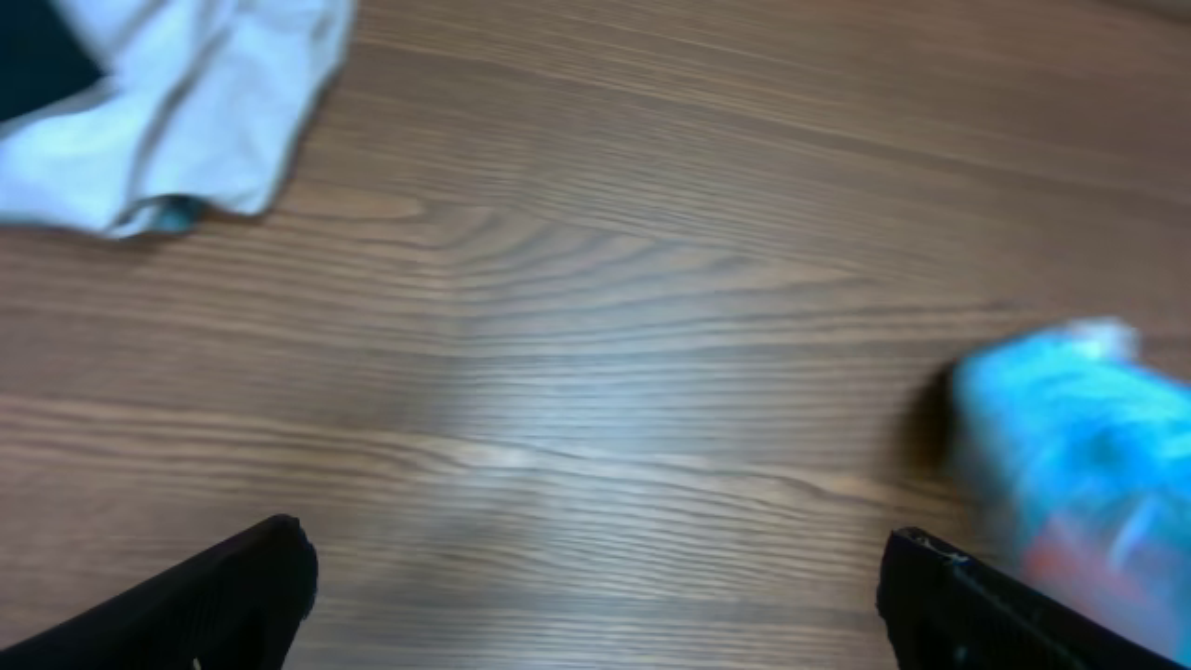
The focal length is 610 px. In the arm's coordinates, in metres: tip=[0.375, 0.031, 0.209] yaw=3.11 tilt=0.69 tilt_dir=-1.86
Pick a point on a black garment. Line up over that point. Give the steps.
Black garment: at (47, 66)
Where the gripper would land: (504, 491)
Error right in the image ≈ -0.168 m
Error up in the image ≈ 0.144 m
Image right, in the arm's axes = (cos(yaw), sin(yaw)) = (cos(3.11), sin(3.11)) = (-1.000, 0.032)
Image up, in the arm's axes = (-sin(yaw), cos(yaw)) = (-0.032, -1.000)
Move = error right × image right + error up × image up = -0.168 × (-1.000, 0.032) + 0.144 × (-0.032, -1.000) = (0.163, -0.149) m
Target = tip + move = (0.375, 0.031) + (0.163, -0.149) = (0.538, -0.118) m
Length of the move = √(0.163² + (-0.149)²) = 0.221 m
Lined up to begin with (within 0.02 m)? 0.221 ≥ 0.02, so no
